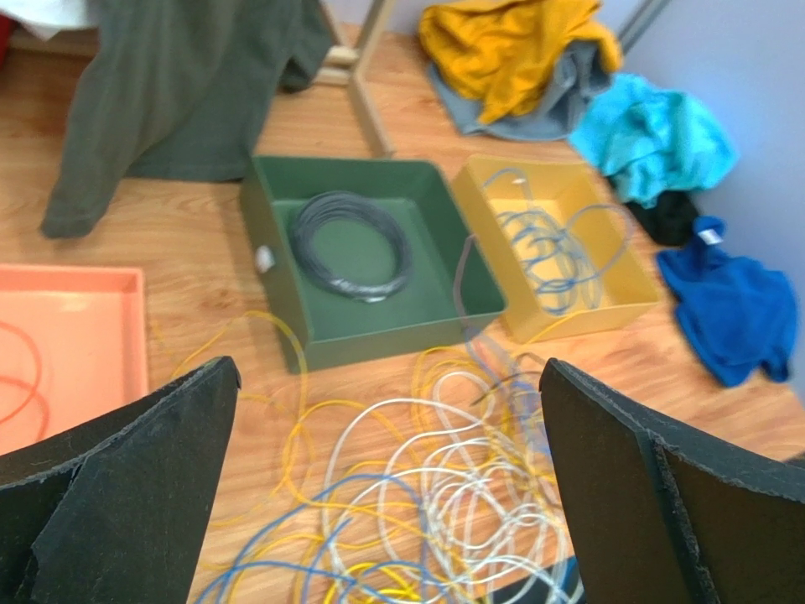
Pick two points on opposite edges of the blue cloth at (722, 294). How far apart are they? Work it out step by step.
Physical size ≈ 20.0 cm
Endpoints: (682, 249), (789, 370)
Apparent size = √((789 - 682)² + (370 - 249)²) = 162 px
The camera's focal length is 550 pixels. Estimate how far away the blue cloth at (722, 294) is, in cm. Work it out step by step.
Distance = focal length × physical size / apparent size = 550 × 20.0 / 162 = 67.9 cm
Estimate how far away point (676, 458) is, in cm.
8.1
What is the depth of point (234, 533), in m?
0.36
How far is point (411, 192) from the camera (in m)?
0.58
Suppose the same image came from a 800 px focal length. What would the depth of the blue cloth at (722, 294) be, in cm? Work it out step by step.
Distance = focal length × physical size / apparent size = 800 × 20.0 / 162 = 98.8 cm
